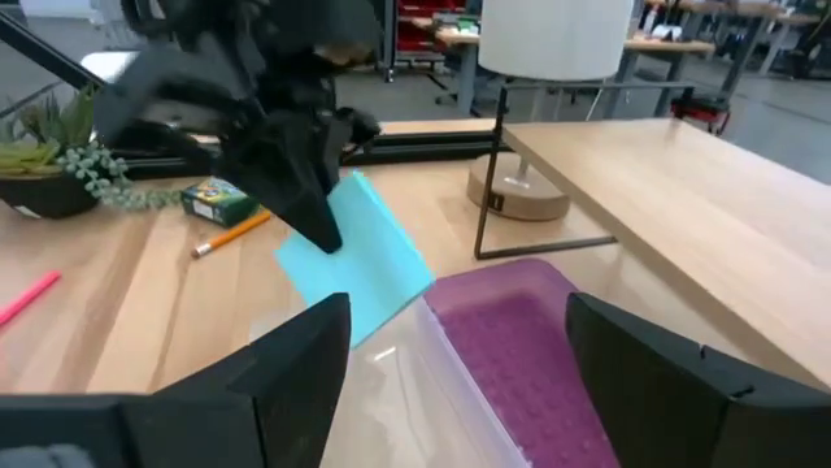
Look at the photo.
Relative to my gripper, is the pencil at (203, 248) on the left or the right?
left
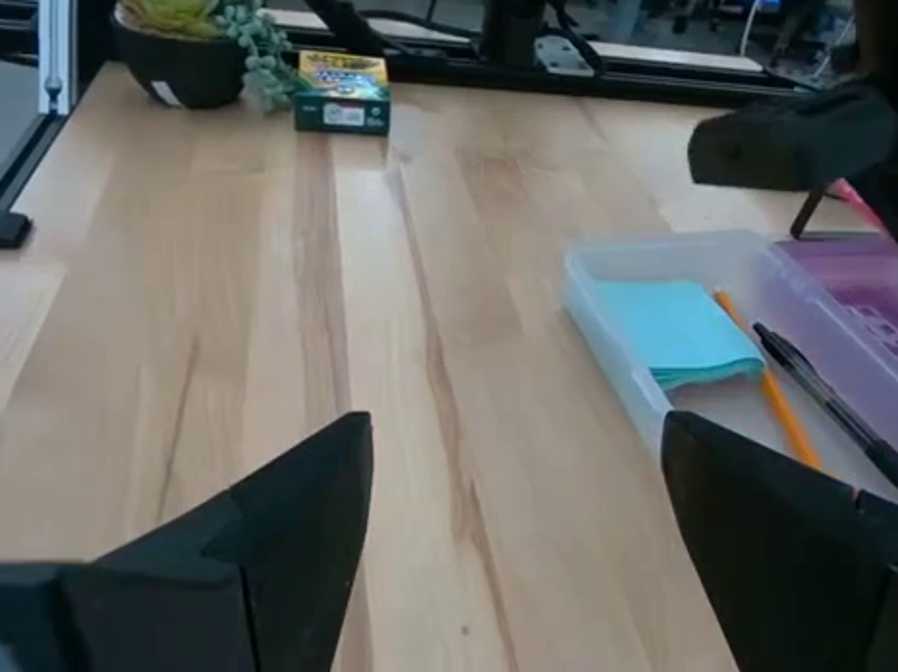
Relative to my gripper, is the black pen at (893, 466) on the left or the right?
right
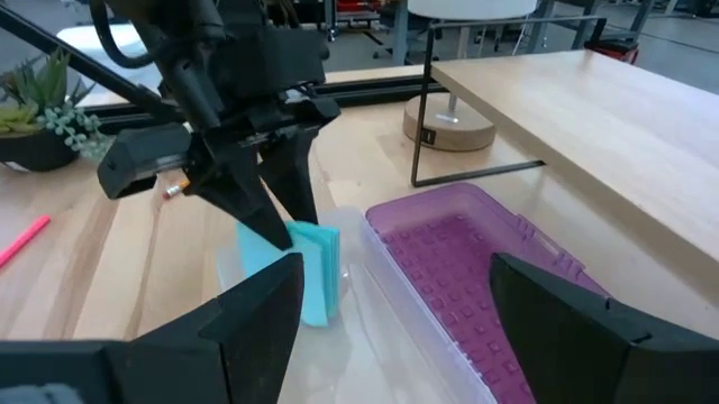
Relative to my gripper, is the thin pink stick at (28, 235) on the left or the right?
left
